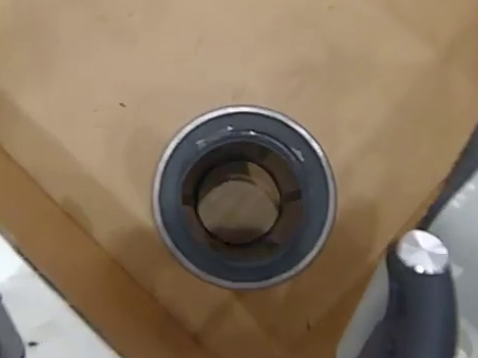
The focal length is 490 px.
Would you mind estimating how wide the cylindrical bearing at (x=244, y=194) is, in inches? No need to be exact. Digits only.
2
